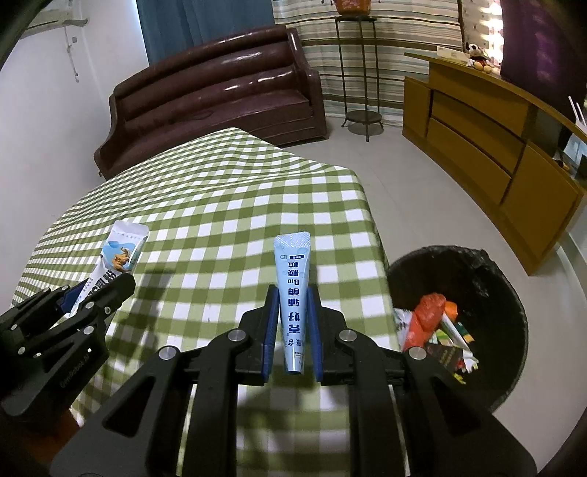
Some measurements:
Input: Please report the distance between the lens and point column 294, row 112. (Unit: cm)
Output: 138 centimetres.
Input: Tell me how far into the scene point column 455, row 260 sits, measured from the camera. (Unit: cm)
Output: 24 centimetres.
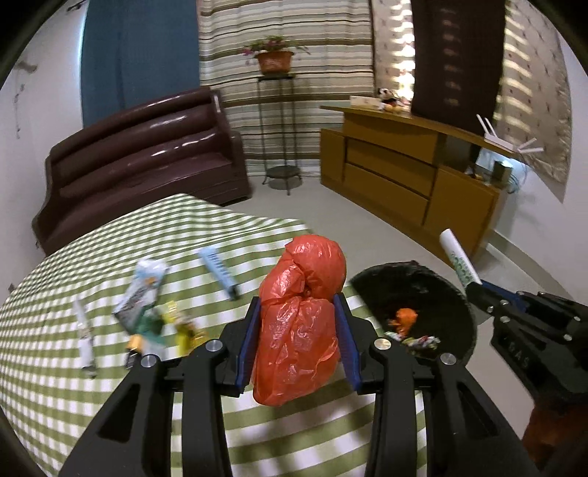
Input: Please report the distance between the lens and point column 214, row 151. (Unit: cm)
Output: 172 centimetres.
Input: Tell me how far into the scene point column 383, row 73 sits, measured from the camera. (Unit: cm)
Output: 136 centimetres.
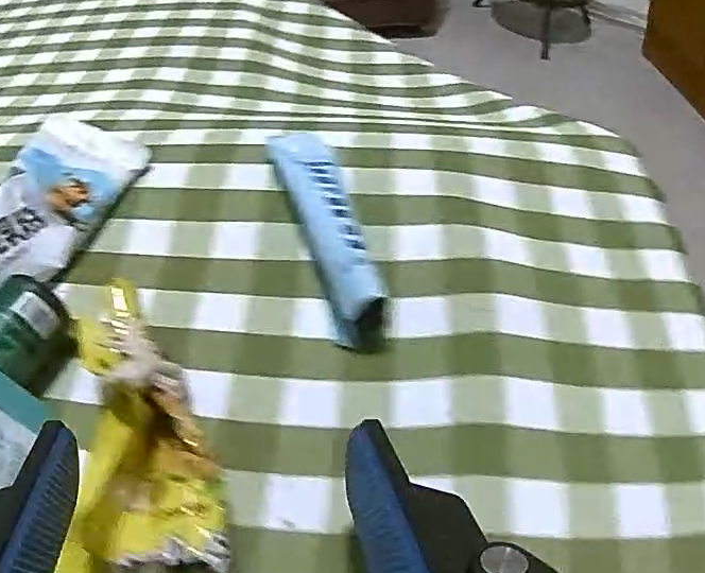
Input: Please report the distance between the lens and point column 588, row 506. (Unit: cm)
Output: 14 centimetres.
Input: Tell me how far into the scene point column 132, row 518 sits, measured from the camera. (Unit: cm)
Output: 13 centimetres.
